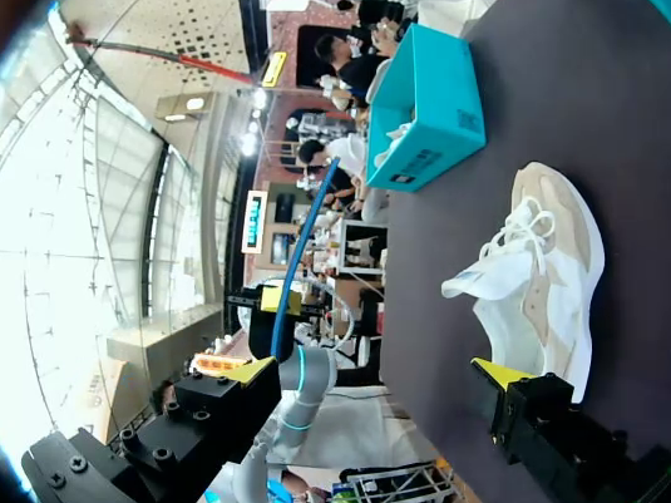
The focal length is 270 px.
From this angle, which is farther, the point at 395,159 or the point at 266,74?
the point at 266,74

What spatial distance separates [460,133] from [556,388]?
0.435 meters

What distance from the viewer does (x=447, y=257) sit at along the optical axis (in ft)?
1.713

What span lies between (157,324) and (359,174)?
5.632 m

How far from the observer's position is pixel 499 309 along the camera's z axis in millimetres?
233

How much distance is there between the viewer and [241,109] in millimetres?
5718

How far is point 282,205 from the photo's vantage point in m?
6.580

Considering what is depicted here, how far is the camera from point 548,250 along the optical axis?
185mm

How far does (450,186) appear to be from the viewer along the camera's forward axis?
51.9 centimetres

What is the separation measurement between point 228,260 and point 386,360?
6854 mm

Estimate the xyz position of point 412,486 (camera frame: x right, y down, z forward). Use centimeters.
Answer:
(51.7, 183.3, 139.0)

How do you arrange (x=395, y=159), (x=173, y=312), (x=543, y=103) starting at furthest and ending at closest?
(x=173, y=312)
(x=395, y=159)
(x=543, y=103)

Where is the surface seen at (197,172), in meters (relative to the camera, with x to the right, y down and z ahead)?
(-3.495, -1.979, 5.769)

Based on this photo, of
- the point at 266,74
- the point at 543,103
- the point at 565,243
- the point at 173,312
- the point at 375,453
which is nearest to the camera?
the point at 565,243

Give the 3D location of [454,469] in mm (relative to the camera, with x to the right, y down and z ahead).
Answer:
(222, 442, 356)

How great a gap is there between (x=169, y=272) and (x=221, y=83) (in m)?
4.768

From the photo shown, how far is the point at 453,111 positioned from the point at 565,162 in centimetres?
22.4

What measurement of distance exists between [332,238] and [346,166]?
0.890m

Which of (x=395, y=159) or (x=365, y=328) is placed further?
(x=365, y=328)

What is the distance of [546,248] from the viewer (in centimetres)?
18.5

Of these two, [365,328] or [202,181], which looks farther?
[202,181]

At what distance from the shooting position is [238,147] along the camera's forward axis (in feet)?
20.142

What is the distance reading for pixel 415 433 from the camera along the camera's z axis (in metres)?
0.786
